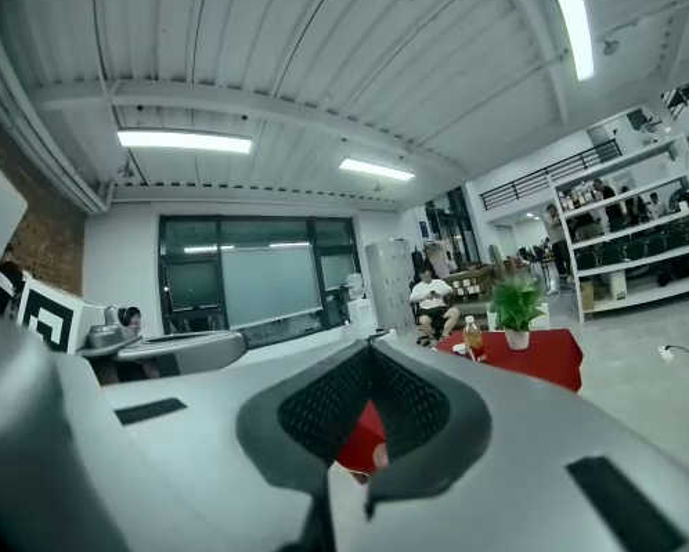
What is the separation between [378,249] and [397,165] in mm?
1555

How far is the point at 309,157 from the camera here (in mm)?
2470

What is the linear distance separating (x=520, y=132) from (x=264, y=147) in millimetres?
3736

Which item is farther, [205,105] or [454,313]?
[454,313]

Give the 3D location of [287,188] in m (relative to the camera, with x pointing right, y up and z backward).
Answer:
(-0.991, 1.426, -3.262)

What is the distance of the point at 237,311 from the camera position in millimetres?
3205

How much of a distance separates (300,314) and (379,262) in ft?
5.584

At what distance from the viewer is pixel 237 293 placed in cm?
324.3

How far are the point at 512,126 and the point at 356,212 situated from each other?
324.3 cm

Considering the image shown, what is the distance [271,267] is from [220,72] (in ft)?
9.484

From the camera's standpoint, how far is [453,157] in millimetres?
2792

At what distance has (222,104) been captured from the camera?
121.3cm

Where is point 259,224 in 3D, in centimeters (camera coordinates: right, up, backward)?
(-152.9, 87.1, -355.1)

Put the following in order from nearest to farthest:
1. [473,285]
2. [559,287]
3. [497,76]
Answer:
[497,76], [559,287], [473,285]

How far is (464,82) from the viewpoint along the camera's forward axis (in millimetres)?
1294

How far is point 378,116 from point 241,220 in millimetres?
2768

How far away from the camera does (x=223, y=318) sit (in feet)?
10.143

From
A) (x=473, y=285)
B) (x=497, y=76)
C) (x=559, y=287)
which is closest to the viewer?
(x=497, y=76)

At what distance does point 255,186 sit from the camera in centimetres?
297.5

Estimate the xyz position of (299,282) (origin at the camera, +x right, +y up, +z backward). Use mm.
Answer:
(-811, -132, -3790)

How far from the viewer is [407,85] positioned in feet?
4.535

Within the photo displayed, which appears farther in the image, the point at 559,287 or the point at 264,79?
the point at 559,287
